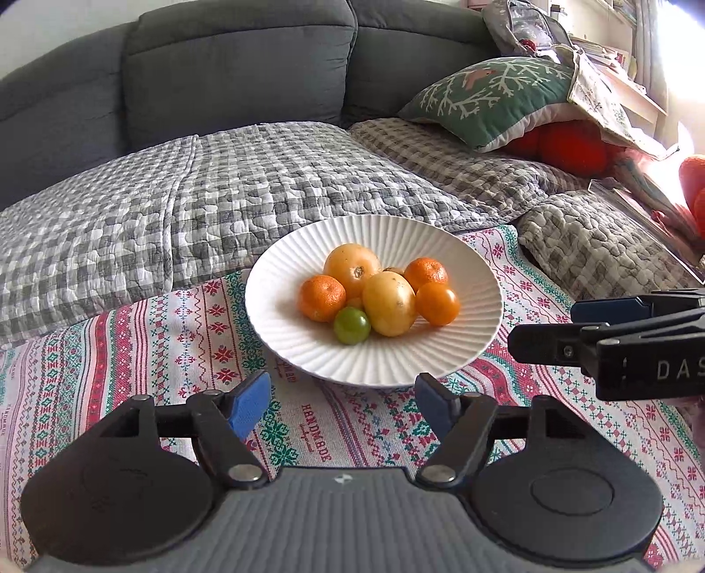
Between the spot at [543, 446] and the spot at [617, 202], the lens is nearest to the spot at [543, 446].
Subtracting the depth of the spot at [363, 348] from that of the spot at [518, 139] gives 20.8 cm.
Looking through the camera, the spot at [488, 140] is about 42.1 cm away.
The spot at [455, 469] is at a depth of 6.1 cm.
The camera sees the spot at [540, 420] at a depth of 7.3 cm.
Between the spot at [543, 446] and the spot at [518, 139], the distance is 56.0 cm.
